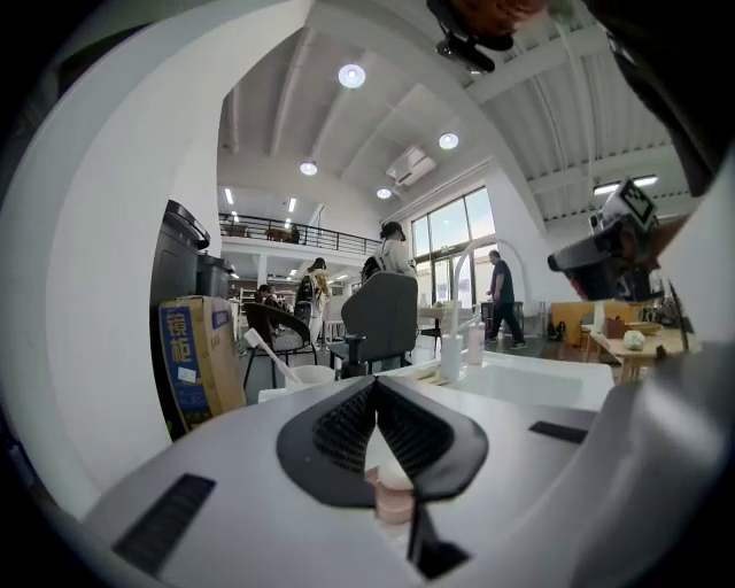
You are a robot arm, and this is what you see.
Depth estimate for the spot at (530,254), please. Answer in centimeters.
Roughly 322.8 cm.
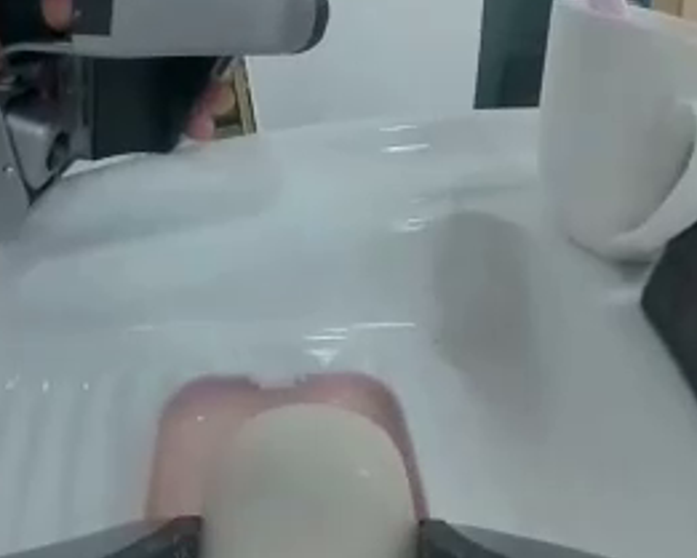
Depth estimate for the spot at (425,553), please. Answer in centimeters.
Roughly 9.3 cm.
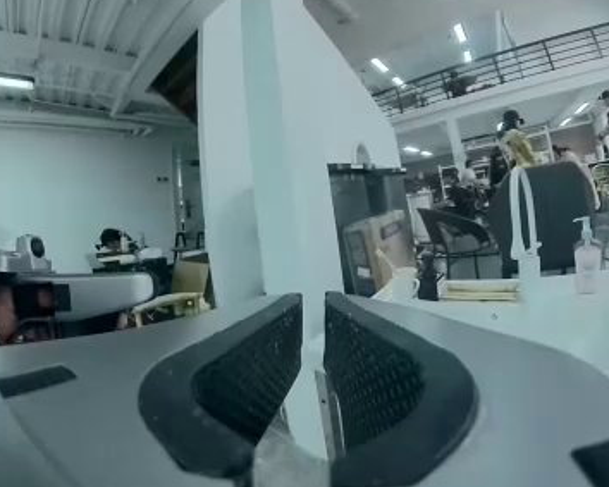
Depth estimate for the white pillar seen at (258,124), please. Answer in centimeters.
Roughly 92.0 cm.
